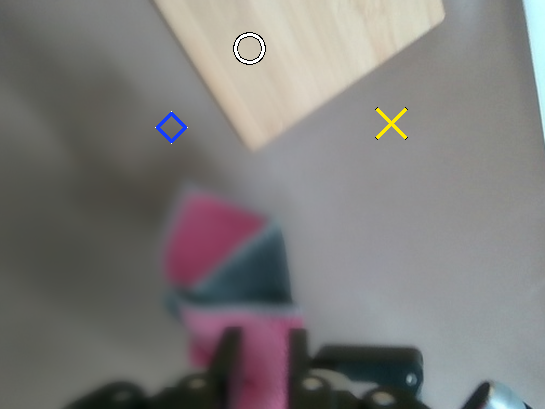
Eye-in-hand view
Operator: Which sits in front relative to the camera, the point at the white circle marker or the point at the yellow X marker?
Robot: the point at the white circle marker
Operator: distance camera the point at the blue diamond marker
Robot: 36.9 cm
